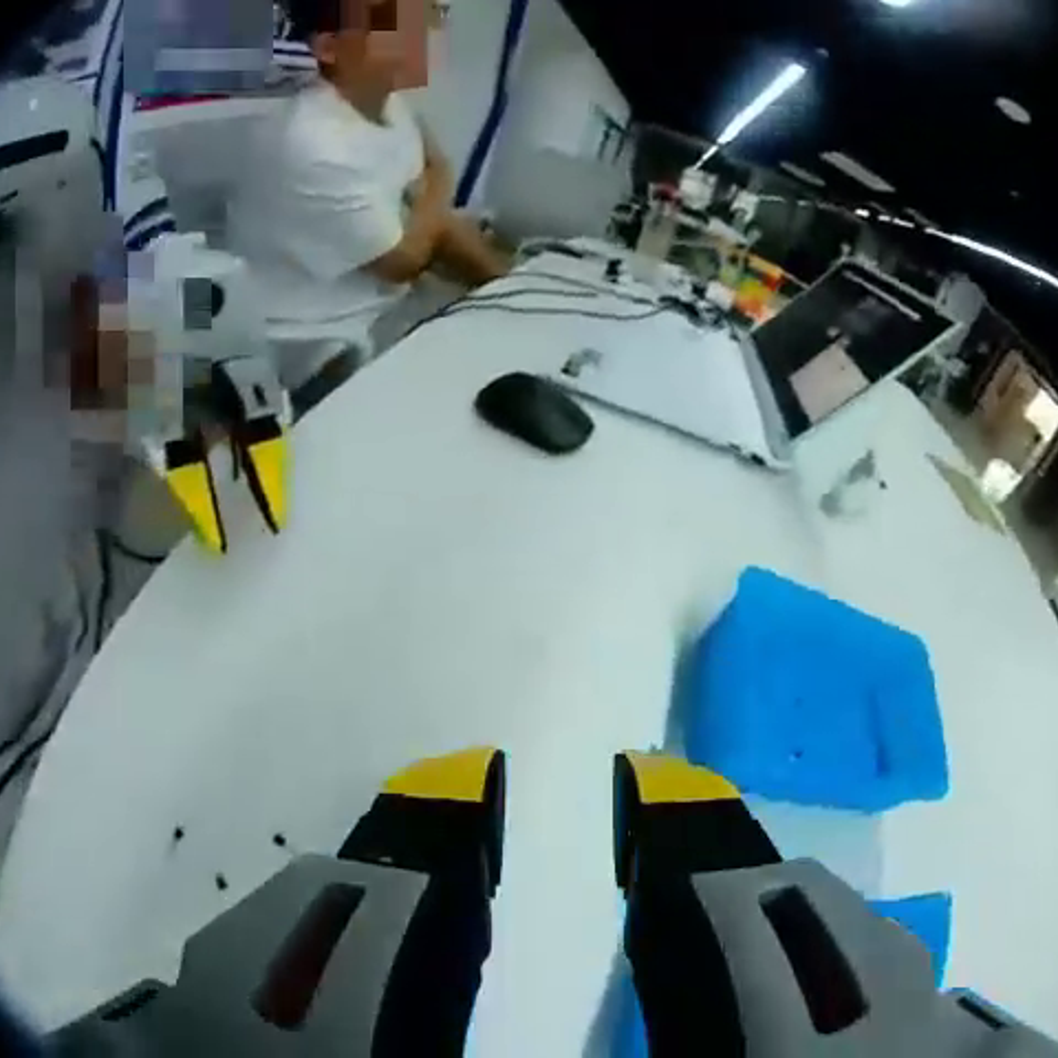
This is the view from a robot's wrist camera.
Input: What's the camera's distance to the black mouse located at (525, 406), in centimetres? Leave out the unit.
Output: 35.4
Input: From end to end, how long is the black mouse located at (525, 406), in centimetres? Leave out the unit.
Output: 9.6
